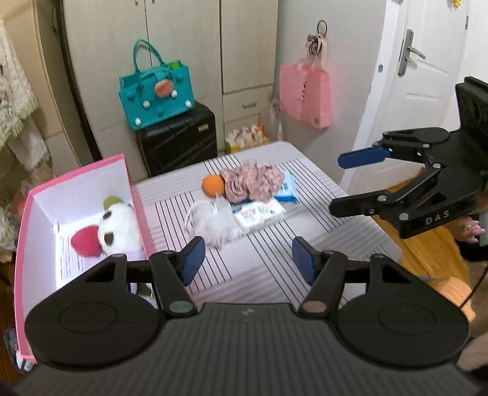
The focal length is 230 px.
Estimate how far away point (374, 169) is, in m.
1.119
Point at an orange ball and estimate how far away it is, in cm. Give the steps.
Pixel: (213, 186)
Opposite edges: (212, 174), (213, 197)
Size in pixels = sqrt((213 - 212)^2 + (197 - 174)^2) = 23 px
Actual size ≈ 4.1 cm
Distance = focal length * actual size / size in pixels = 230 * 4.1 / 23 = 41.0 cm
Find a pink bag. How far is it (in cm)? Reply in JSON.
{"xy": [305, 91], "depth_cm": 97.8}
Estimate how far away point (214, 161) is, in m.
0.499
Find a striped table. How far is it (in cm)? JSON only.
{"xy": [274, 253], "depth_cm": 34.1}
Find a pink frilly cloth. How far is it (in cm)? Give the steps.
Pixel: (253, 181)
Opposite edges: (225, 183), (283, 180)
Size in pixels = sqrt((283 - 225)^2 + (183 - 180)^2) = 58 px
Actual size ≈ 10.3 cm
Distance = focal length * actual size / size in pixels = 230 * 10.3 / 58 = 40.8 cm
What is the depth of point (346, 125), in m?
0.904
